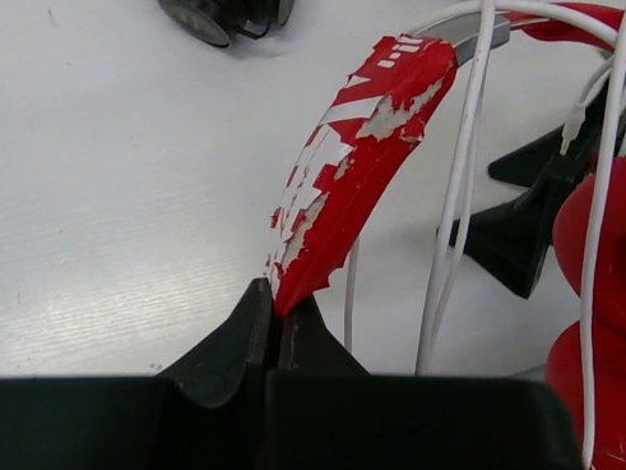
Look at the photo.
Point [432, 230] is at a depth of 41.3 cm.
Out of point [128, 132] and point [621, 26], closest to the camera is point [621, 26].
As the crow flies, point [128, 132] to point [432, 230] is 25.8 cm.
The 3D distance between point [553, 356] and point [10, 345] comes to 35.6 cm.
In this image, the depth of point [553, 356] is roughly 19.0 cm.
